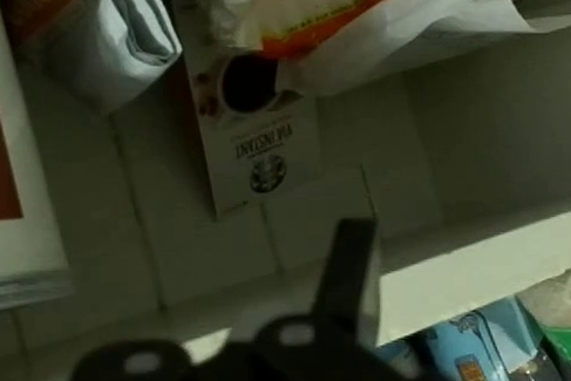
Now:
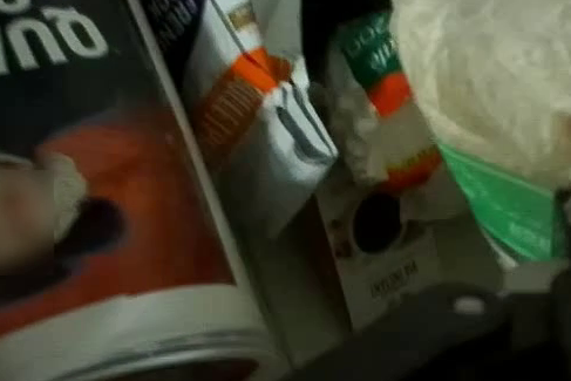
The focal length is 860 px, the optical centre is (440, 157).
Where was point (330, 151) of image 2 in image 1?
[172, 46]
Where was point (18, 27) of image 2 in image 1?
out of view
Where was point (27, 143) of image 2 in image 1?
out of view
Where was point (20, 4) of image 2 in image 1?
out of view
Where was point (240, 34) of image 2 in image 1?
out of view
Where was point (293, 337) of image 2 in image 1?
[146, 191]
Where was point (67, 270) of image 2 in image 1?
out of view
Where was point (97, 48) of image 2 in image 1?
out of view
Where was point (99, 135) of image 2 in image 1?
out of view
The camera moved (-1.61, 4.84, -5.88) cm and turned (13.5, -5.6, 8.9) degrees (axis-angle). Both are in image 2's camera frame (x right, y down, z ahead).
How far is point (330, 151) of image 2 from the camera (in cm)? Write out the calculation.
In image 1: (172, 46)
Lens distortion: small
Without the rotation = (172, 46) rotated by (-13.5, 5.6, -8.9) degrees = (263, 285)
Disparity in y = 285 - 151 = 134 px
Pixels from centre = 285 - 157 = 128 px
Depth = (focal length · move down - pixels from centre · move ahead) / disparity = (860 · 4.84 - 128 · (-5.88)) / 134 = (4162.4 - (-752.64)) / 134 = 4915.04 / 134 = 36.7 cm
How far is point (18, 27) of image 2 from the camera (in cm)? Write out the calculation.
In image 1: out of view, so can't triangulate
Estimated depth ≈ 30.6 cm
